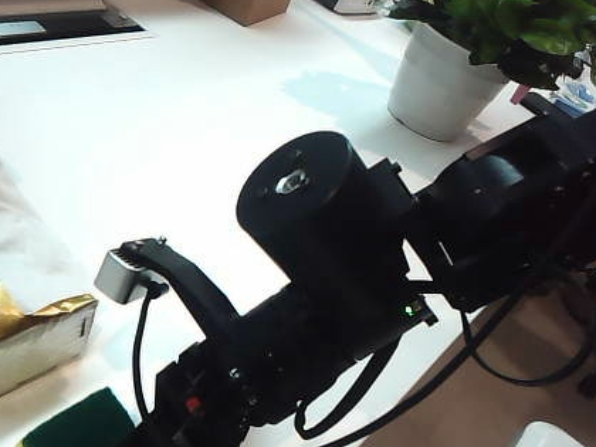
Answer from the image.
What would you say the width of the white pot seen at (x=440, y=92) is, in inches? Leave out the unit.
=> 5.0
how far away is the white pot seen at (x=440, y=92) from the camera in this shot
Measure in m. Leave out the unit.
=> 0.876
